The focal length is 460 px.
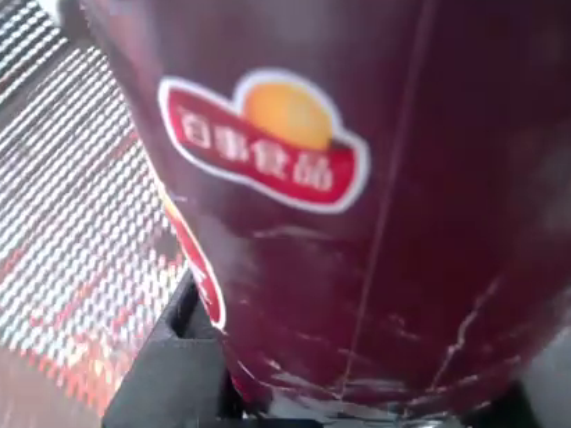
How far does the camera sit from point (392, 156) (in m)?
0.03

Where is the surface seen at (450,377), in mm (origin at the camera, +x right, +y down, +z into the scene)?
(22, 21, 58)

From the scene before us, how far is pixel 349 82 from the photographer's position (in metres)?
0.03

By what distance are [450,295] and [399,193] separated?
15 mm

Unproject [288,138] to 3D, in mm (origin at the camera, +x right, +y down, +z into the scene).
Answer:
(0, -6, 36)

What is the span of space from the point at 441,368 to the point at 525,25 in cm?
4.2

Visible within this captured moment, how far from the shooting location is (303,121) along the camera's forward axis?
0.113ft

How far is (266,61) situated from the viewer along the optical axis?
0.107 feet

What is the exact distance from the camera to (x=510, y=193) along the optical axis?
0.04 metres

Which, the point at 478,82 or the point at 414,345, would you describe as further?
the point at 414,345

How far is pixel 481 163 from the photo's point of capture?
0.03 meters

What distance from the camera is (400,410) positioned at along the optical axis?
0.214 feet

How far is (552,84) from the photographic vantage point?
0.03m

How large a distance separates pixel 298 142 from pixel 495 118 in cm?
1.4

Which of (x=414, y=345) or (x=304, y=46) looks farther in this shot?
(x=414, y=345)

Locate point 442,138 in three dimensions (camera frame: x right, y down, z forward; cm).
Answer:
(1.1, -0.5, 3.3)

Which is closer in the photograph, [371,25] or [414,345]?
[371,25]

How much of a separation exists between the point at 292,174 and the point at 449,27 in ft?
0.05

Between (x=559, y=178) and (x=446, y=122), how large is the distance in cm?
1.1

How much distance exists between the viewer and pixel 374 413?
0.07 metres
